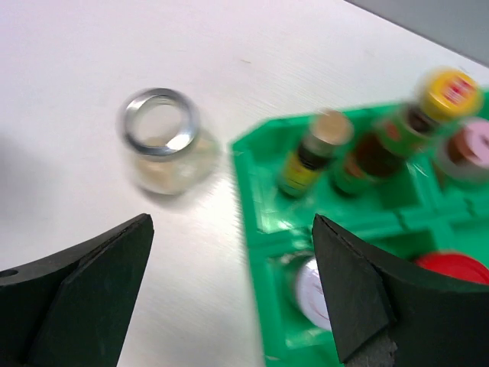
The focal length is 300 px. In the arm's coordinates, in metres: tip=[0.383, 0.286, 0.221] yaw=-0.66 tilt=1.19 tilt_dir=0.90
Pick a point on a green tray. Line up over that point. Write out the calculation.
Green tray: at (260, 213)
Spot straight below the gripper: (236, 256)
Offset right in the picture ≈ 0.025 m
Offset up in the picture ≈ 0.040 m
Picture right, in the arm's axes = (cos(yaw), sin(yaw)) = (cos(-0.66), sin(-0.66)) = (0.790, -0.613)
Picture up, in the arm's axes = (-sin(yaw), cos(yaw)) = (0.613, 0.790)
Move = offset right × picture right + offset up × picture up = 0.025 × (0.790, -0.613) + 0.040 × (0.613, 0.790) = (0.044, 0.016) m
Goal = tip + move = (0.383, 0.286) + (0.044, 0.016) = (0.427, 0.302) m
Distance to move = √(0.044² + 0.016²) = 0.047 m
Already lined up (within 0.02 m)? 0.047 ≥ 0.02, so no
